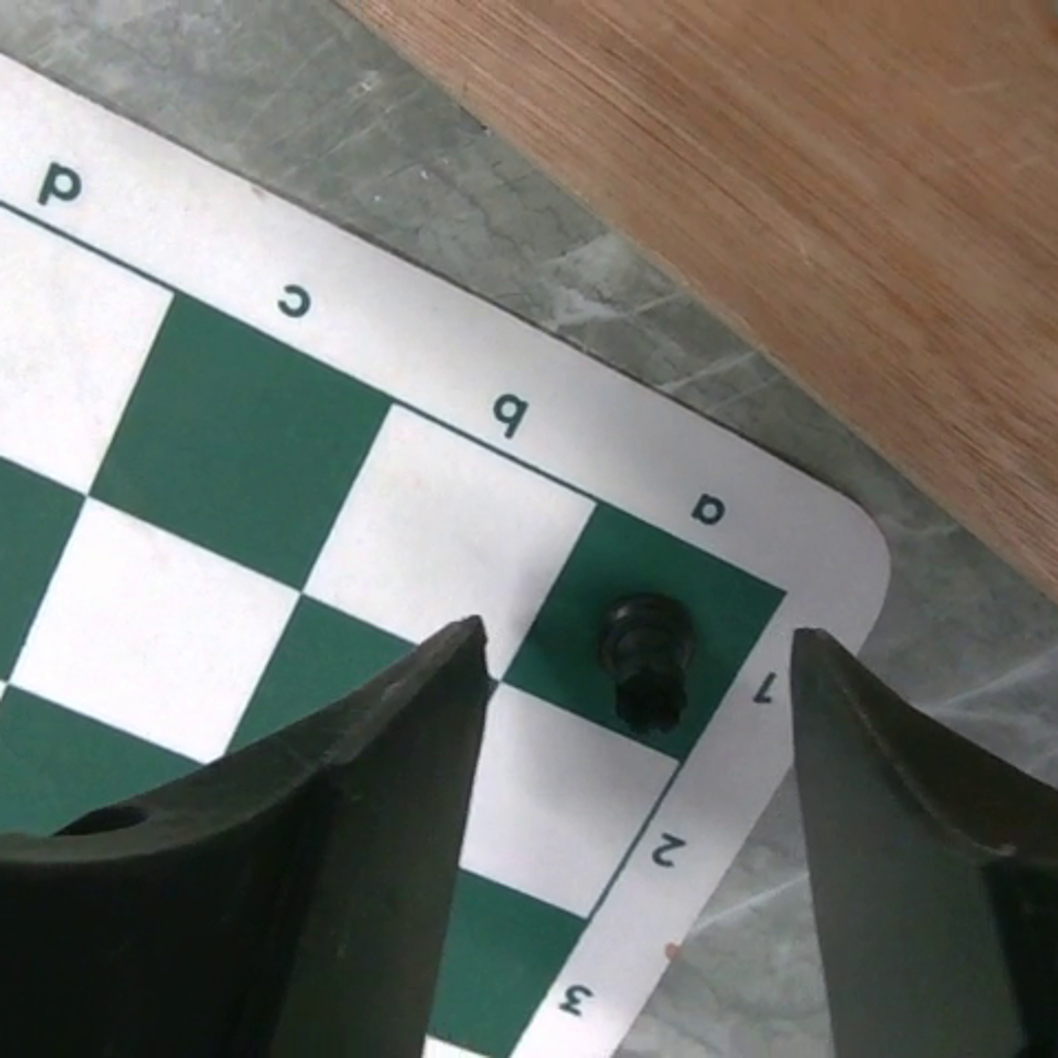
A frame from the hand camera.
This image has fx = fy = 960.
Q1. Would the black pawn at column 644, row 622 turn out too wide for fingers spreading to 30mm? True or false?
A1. False.

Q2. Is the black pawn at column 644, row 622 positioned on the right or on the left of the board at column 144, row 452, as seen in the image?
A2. Right.

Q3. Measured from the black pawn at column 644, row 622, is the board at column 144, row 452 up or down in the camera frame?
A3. Up.

